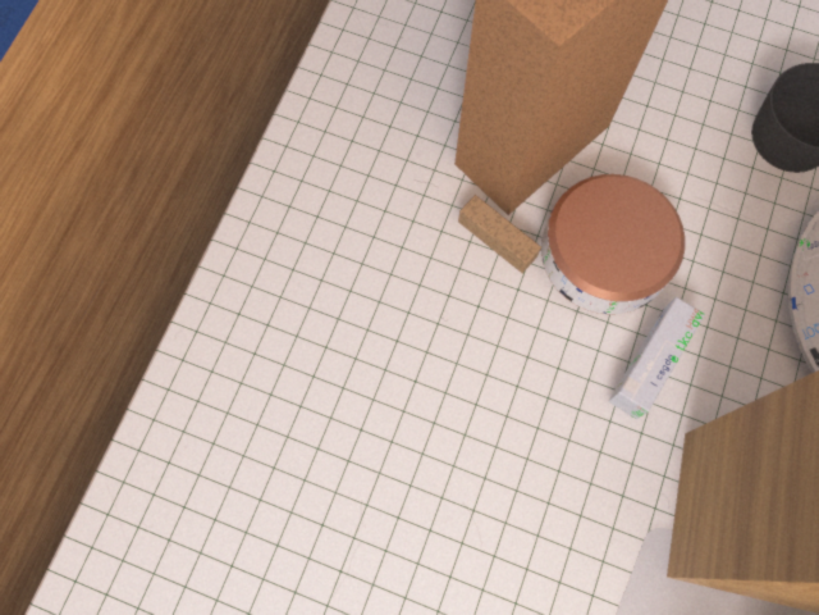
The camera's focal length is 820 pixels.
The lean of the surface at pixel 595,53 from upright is 0 degrees.
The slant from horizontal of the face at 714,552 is 90 degrees.
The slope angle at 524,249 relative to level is 1 degree.
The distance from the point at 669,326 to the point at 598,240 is 6.7cm.
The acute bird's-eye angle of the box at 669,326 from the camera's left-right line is 56 degrees.
